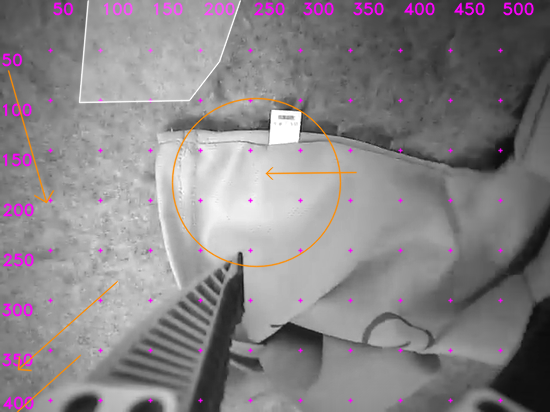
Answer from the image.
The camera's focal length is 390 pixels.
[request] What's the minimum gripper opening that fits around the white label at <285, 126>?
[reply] 0.013 m
